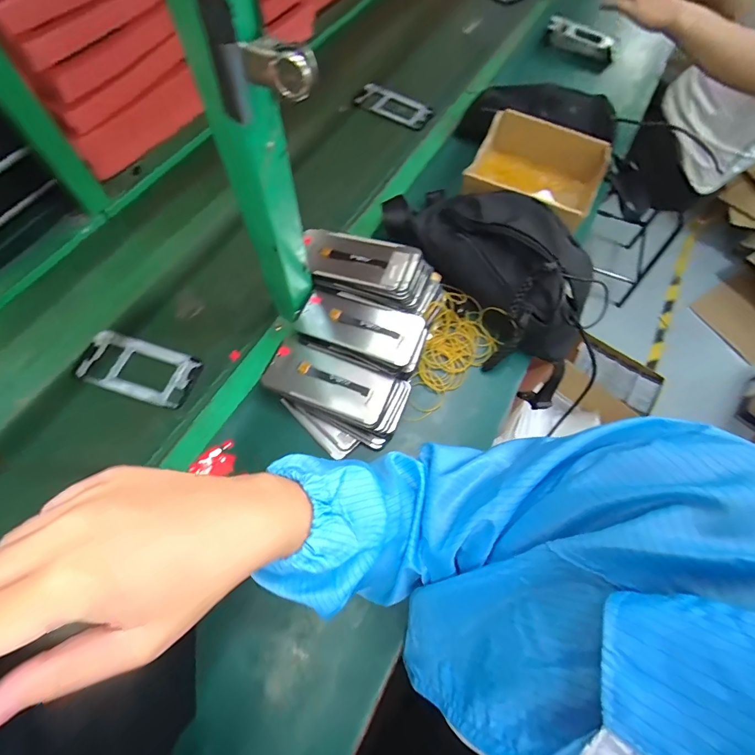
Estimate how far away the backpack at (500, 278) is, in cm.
56.0
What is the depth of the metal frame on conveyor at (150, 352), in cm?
52.0
